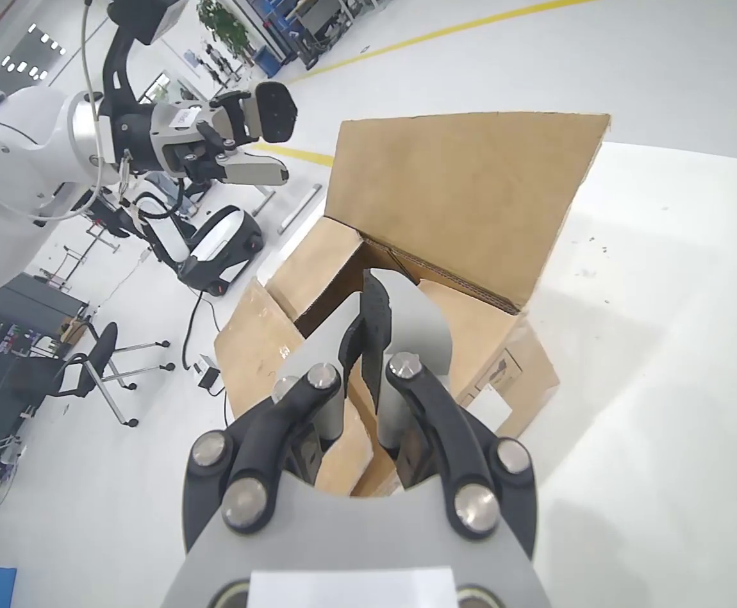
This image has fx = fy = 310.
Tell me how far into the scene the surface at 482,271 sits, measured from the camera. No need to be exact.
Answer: 9 inches
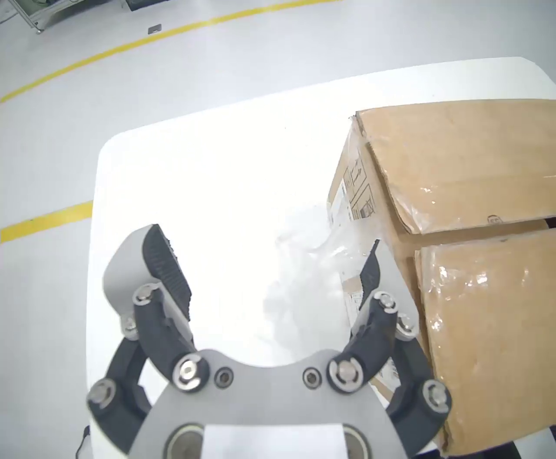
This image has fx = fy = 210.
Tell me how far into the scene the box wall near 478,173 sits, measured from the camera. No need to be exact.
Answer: 5 inches
